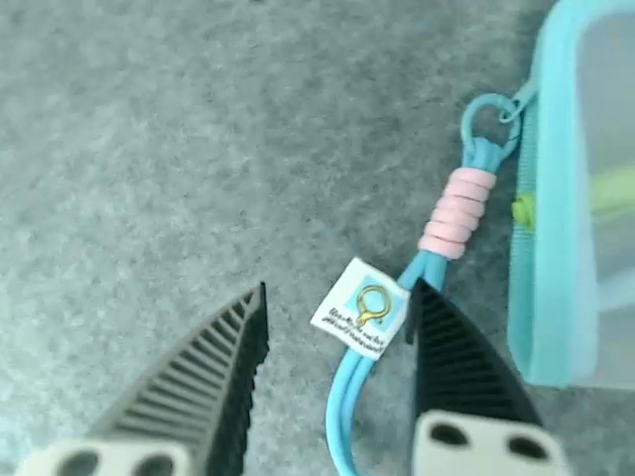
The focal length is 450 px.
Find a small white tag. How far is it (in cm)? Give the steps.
Position in the image: (362, 311)
Edges: (331, 288), (397, 329)
Size in the image = √((397 - 331)² + (329 - 288)²) = 78 px
Real size ≈ 2.8 cm
Distance = focal length · real size / size in the image = 450 · 2.8 / 78 = 16.2 cm
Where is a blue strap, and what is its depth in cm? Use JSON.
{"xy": [483, 154], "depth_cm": 15.2}
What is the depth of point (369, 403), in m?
0.169
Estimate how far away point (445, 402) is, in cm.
8.7
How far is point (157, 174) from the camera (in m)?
0.177
